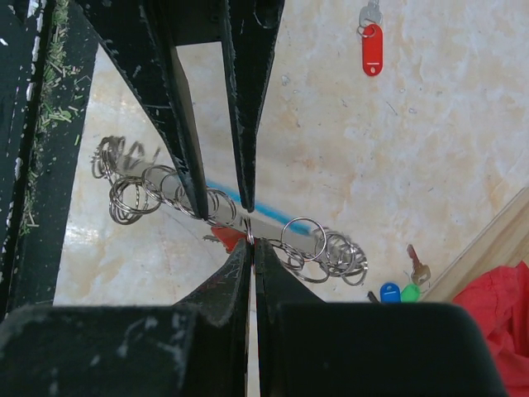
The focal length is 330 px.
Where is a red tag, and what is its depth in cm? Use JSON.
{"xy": [372, 35], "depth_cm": 31.8}
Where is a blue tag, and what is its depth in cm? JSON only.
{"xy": [390, 293], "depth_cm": 36.6}
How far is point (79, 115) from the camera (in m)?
0.283
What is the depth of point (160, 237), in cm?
30.2
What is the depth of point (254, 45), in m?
0.095
